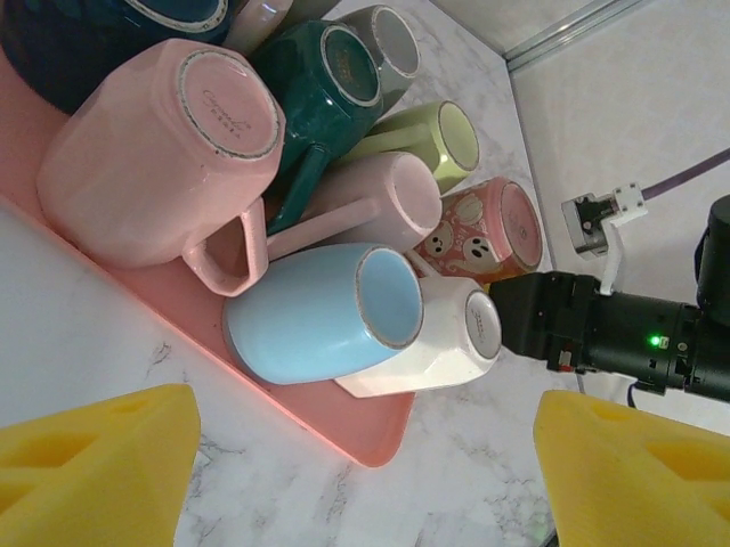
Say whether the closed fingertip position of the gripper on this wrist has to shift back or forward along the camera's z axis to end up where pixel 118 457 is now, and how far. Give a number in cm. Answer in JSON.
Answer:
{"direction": "back", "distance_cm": 2.8}

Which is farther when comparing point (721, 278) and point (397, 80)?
point (397, 80)

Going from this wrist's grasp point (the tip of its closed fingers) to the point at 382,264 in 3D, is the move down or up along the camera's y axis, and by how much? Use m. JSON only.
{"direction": "up", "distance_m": 0.033}

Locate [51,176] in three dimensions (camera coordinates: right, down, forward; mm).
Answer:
(-146, -45, 207)

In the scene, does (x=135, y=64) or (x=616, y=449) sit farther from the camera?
(x=135, y=64)

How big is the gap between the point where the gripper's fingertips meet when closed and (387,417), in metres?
0.284

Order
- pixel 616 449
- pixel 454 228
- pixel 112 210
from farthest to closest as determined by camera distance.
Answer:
pixel 454 228 > pixel 112 210 > pixel 616 449

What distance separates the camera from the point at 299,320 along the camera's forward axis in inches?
9.24

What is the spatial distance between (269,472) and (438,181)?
23.6 centimetres

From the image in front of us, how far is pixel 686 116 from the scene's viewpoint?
66.7cm

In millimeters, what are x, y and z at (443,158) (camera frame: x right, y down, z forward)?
(58, -82, 326)

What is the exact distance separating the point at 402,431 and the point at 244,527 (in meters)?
0.143

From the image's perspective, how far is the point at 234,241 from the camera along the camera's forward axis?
0.288 meters

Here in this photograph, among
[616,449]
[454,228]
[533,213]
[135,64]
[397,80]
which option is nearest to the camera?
[616,449]

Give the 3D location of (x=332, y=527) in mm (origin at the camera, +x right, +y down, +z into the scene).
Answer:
(-21, 177, 307)

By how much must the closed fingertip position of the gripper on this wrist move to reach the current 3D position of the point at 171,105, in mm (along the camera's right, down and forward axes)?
(-70, -90, 65)

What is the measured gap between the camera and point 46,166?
21.1cm

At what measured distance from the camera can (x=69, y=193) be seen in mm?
201

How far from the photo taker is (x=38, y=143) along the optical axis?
224 mm

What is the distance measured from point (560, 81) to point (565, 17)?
102 millimetres

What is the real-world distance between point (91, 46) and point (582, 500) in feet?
0.797

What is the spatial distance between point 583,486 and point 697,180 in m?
0.762

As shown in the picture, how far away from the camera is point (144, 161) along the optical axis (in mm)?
169

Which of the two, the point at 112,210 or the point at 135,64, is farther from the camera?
the point at 112,210

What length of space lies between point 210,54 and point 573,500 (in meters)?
0.189

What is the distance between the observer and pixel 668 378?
0.270 m

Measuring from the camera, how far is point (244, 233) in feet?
0.713
